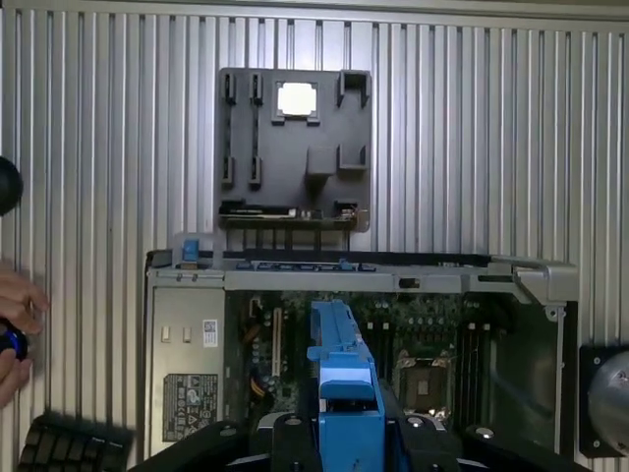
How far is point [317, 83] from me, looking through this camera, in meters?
The camera is 0.516 meters from point [317, 83].

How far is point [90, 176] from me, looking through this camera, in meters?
The camera is 0.513 meters from point [90, 176].

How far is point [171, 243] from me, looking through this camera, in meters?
The camera is 0.518 meters from point [171, 243].

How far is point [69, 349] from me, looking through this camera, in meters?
The camera is 0.514 meters from point [69, 349].

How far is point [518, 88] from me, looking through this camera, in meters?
The camera is 0.545 meters from point [518, 88].

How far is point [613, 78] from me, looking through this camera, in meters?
The camera is 0.556 meters from point [613, 78].

